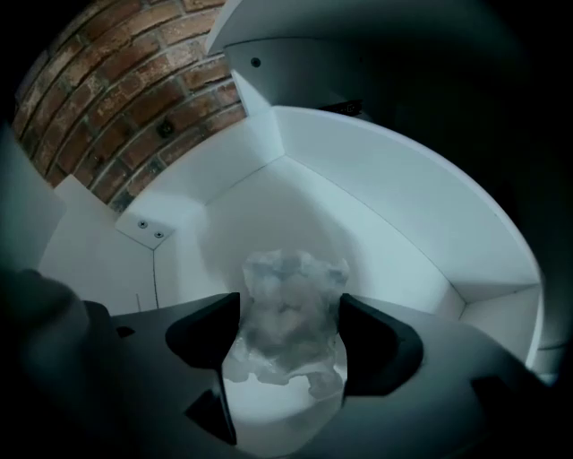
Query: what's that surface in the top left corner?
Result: a brick wall
Query: does the spot at (318, 207) sit closer to the lens than the drawer floor at pixel (377, 268) does
(yes/no)
Result: No
Query: Tell me the distance from the camera to the spot at (218, 256). Measure in mm.
Result: 142 millimetres
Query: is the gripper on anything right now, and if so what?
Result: It has a crumpled, translucent plastic-looking item between its fingers.
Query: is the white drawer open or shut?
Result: It's open, with its inside in view.
